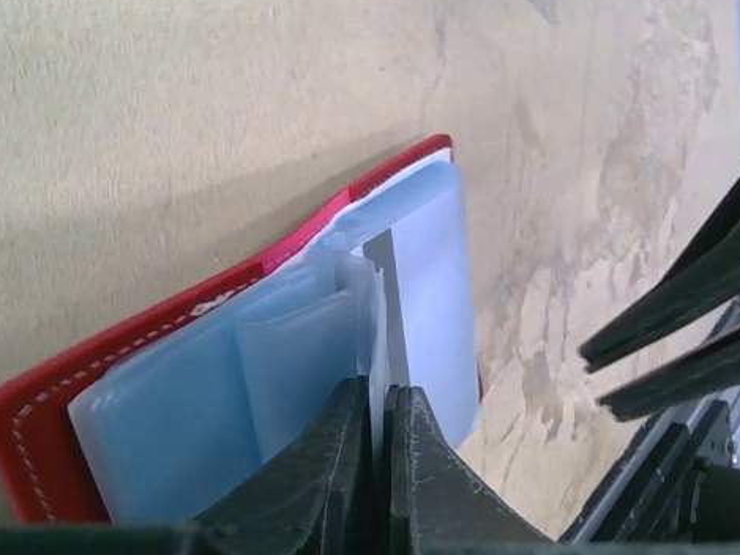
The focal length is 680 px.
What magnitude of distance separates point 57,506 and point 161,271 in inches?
2.36

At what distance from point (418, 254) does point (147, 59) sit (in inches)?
3.40

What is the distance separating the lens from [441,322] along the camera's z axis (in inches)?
8.15

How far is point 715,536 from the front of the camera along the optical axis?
0.40 meters

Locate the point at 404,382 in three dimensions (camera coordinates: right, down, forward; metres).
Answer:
(0.010, 0.030, 0.195)

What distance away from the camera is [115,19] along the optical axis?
15.1 cm

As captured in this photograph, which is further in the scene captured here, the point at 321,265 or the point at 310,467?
the point at 321,265

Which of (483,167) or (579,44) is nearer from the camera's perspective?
(483,167)

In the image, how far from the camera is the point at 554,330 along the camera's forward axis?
0.31 metres

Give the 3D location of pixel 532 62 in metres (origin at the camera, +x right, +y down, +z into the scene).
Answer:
(0.070, -0.092, 0.287)

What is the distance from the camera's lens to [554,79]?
0.30 meters

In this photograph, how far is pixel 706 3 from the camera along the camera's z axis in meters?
0.48

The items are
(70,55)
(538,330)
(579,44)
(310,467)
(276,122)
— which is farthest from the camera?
(579,44)

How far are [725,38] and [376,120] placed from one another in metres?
0.44

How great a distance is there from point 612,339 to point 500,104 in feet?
0.47

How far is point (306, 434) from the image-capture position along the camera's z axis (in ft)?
0.35

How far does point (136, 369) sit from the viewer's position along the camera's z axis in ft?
0.39

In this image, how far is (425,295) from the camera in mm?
199

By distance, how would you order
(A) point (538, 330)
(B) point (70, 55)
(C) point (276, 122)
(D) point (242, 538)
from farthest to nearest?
1. (A) point (538, 330)
2. (C) point (276, 122)
3. (B) point (70, 55)
4. (D) point (242, 538)

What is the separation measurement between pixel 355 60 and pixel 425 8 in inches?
1.67

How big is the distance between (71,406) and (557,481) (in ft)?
0.84

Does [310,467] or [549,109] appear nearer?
[310,467]

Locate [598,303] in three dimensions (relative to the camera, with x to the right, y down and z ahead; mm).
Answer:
(120, 14, 345)
